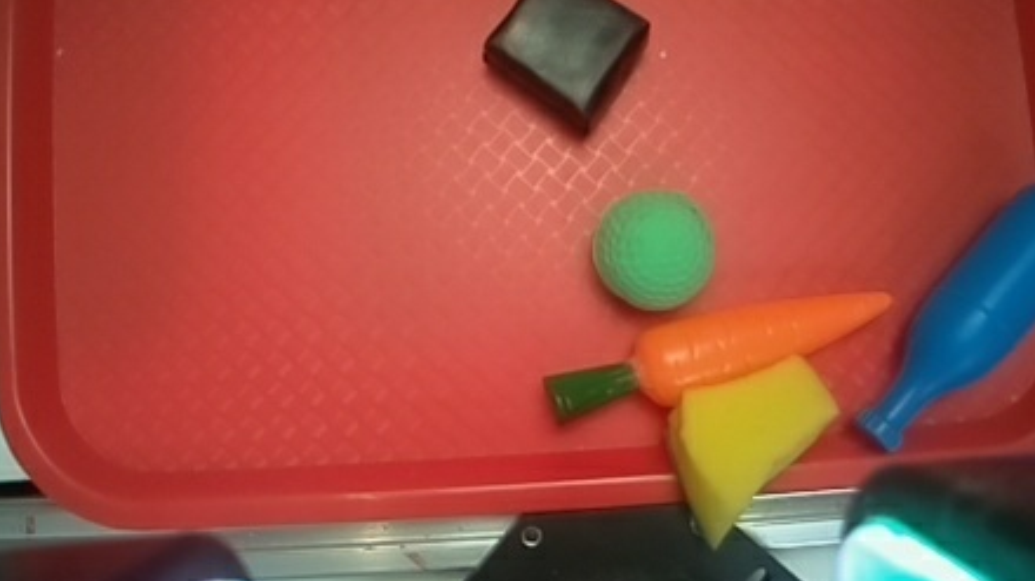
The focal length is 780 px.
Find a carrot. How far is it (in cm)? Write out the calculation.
Location: (709, 349)
Opposite edges: (707, 314), (731, 378)
Size in the image = sqrt((731 - 707)**2 + (378 - 314)**2) = 68 px
True size ~ 2.5 cm
Distance from the camera = focal length * true size / size in the image = 780 * 2.5 / 68 = 28.7 cm
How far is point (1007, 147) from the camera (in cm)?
32.0
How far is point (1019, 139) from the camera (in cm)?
32.1
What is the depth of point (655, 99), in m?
0.319
